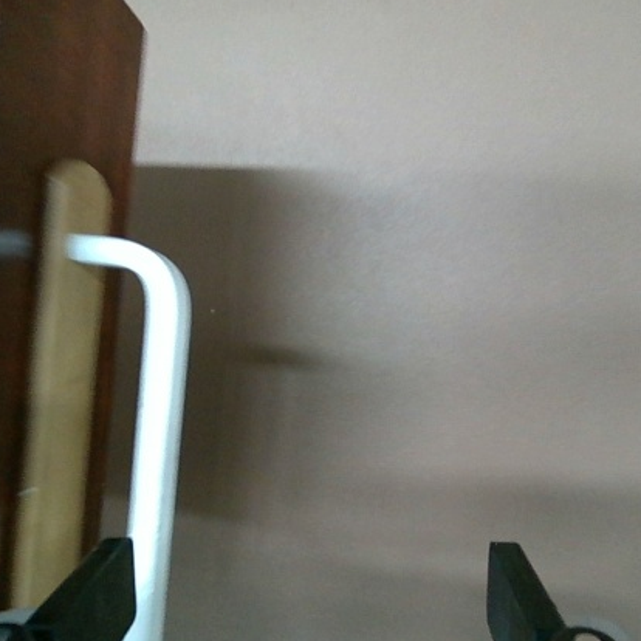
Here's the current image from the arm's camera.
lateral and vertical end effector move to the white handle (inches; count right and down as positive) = [-2, -3]
